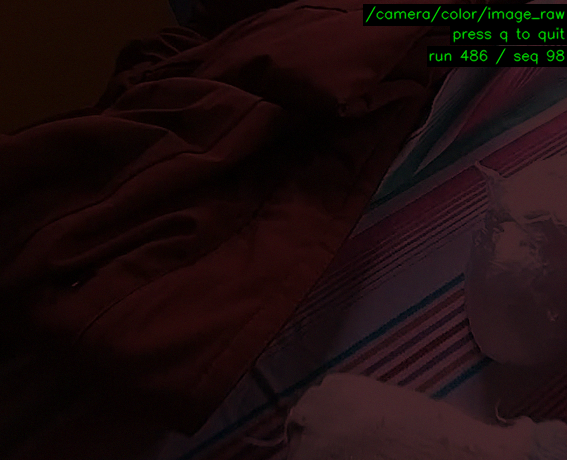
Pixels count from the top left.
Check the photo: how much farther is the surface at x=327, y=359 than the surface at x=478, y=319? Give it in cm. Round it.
Around 3cm
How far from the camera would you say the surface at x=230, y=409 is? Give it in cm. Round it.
Around 17cm
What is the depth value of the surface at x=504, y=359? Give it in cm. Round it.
Around 15cm
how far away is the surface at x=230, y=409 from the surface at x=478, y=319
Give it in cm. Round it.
Around 9cm
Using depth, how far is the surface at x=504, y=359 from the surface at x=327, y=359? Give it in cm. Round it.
Around 6cm
